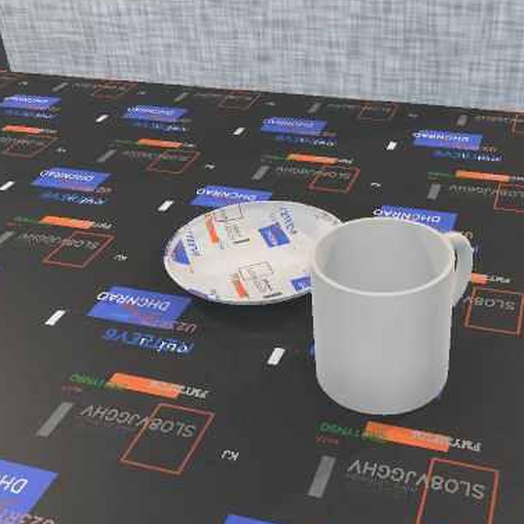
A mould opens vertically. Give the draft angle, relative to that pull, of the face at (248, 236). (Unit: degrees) 89
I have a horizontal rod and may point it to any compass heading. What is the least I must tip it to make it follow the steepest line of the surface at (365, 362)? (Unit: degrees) 90
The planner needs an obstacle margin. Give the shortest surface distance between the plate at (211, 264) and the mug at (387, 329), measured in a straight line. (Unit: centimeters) 4
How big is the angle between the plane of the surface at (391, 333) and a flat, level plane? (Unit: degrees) 90
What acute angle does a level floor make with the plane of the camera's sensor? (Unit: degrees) 57
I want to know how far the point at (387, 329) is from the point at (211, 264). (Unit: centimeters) 21
